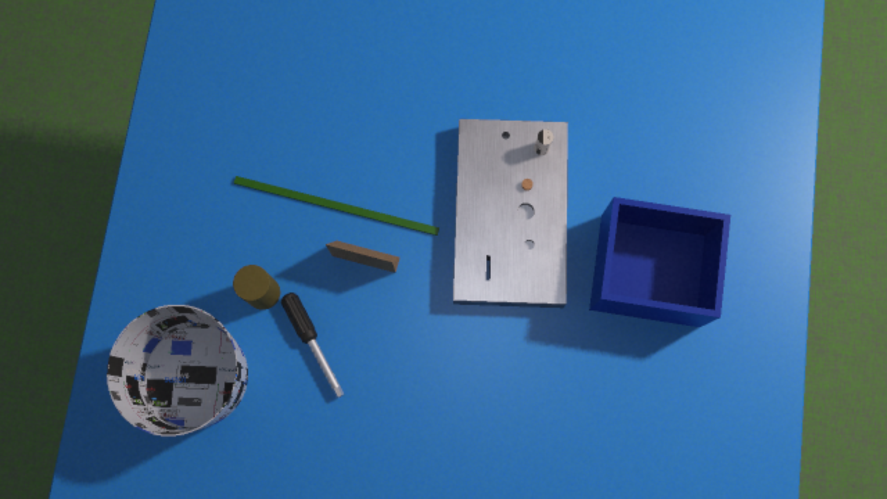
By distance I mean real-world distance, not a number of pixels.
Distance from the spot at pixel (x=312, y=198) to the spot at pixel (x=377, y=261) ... 11.6 cm
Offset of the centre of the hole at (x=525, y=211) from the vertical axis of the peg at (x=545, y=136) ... 7.4 cm
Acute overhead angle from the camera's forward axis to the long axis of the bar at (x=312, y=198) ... 74°
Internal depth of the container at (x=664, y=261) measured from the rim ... 7.2 cm
